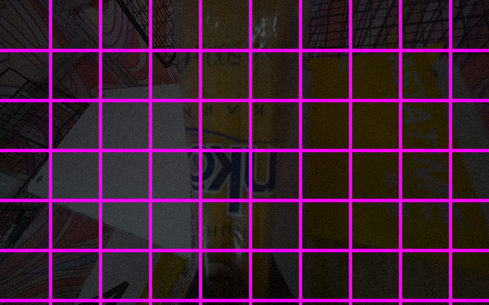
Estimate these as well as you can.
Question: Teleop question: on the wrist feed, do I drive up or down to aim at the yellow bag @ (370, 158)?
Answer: up

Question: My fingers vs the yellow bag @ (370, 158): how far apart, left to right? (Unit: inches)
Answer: right: 3.2 in

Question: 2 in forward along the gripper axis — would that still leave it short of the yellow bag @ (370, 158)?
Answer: no

